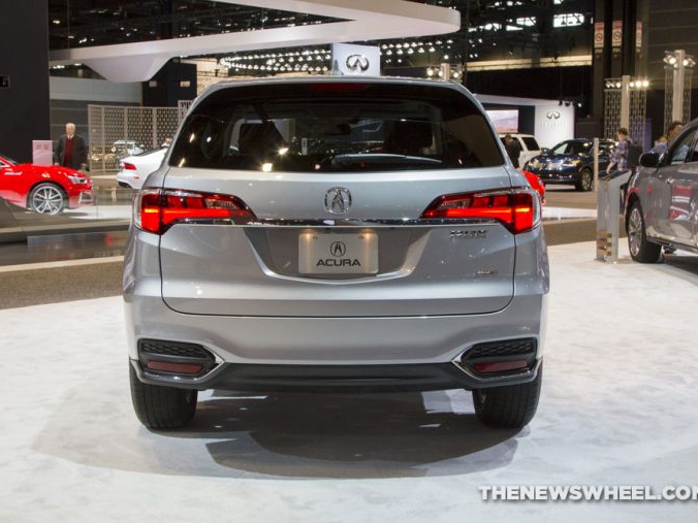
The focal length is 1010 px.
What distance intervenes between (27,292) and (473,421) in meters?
5.63

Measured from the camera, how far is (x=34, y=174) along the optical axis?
17470 mm

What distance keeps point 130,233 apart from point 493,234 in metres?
1.49

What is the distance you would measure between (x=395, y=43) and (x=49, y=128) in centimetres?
4018

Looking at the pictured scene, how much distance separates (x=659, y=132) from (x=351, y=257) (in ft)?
170

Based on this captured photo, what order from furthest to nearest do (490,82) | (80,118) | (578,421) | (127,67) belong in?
(490,82)
(80,118)
(127,67)
(578,421)

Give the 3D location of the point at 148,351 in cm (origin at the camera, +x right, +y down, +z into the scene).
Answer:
(-81, 36, 403)

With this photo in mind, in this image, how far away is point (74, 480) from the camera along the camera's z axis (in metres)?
4.00

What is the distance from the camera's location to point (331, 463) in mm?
4230

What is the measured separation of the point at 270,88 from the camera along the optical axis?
428 cm

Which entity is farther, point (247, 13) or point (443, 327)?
point (247, 13)

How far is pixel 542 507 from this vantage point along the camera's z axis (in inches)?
147

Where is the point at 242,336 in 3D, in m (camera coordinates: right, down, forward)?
(-0.41, 0.29, 3.85)

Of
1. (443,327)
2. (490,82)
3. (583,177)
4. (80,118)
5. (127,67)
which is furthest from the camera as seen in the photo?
(490,82)

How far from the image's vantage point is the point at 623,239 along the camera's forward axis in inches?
591

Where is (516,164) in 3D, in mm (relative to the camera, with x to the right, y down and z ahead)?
(829, -480, 4978)

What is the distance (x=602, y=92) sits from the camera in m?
49.1

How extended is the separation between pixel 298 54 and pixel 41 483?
193 feet

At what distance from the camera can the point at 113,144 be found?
33.4 m

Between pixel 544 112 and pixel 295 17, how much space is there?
13.1 metres

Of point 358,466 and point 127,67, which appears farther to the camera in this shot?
point 127,67

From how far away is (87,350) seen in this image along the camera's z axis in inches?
261

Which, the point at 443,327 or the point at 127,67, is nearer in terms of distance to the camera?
the point at 443,327
